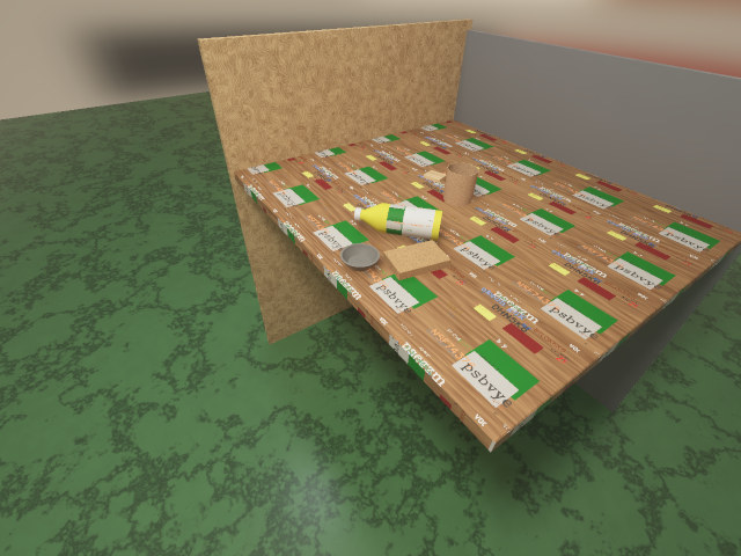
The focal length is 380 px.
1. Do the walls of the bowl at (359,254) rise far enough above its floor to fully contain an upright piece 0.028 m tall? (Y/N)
N
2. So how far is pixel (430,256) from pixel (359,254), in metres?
around 0.147 m
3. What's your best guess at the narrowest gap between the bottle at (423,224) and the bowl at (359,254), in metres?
around 0.065 m
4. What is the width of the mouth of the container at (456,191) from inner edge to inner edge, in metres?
around 0.074 m
